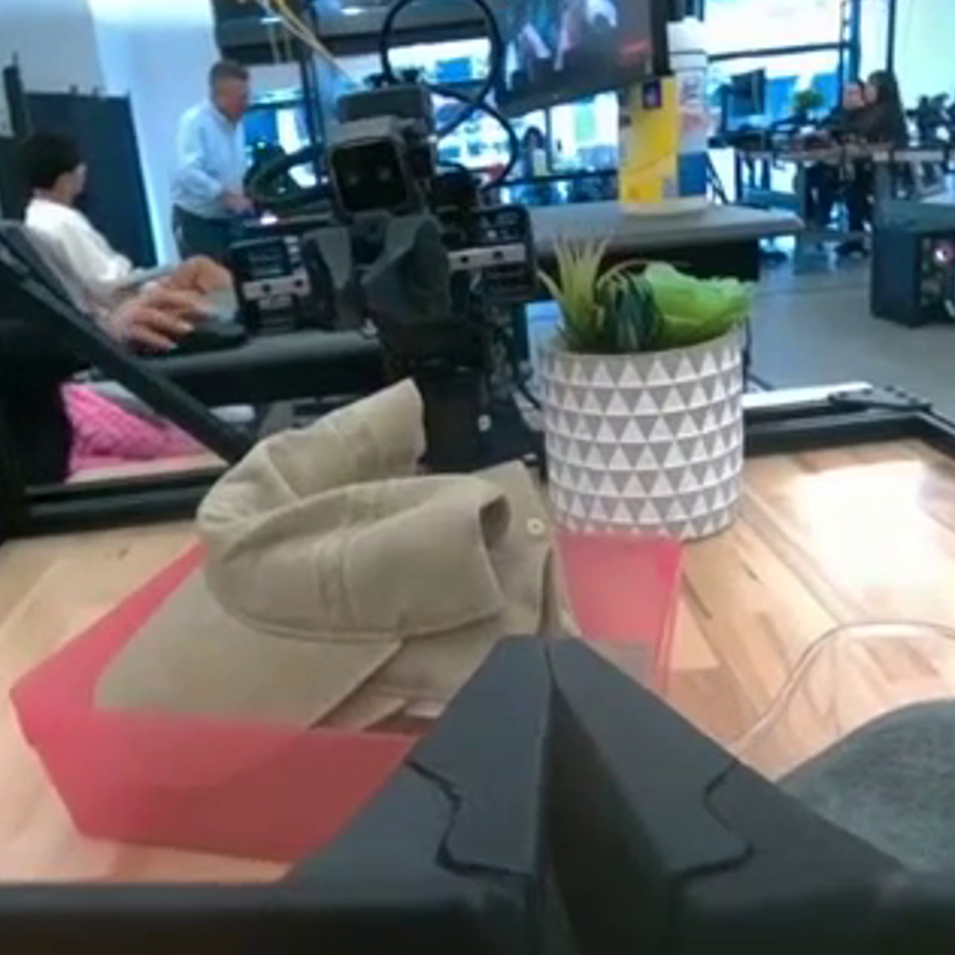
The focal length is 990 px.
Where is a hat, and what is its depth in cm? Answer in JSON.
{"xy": [356, 595], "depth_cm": 36.1}
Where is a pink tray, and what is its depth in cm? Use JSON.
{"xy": [174, 780], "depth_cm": 38.1}
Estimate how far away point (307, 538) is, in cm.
37.4
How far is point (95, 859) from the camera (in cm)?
39.5
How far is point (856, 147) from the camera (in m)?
4.621
